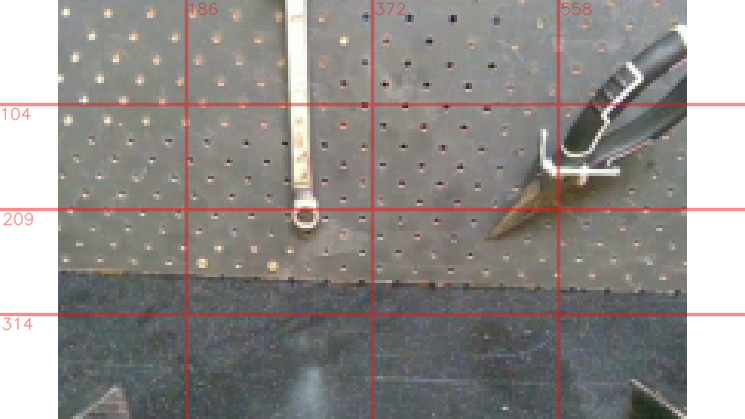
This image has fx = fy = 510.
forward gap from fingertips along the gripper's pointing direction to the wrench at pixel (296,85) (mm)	246
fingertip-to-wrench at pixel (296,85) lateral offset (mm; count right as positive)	-57
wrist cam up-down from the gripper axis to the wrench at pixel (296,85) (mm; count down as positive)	-12
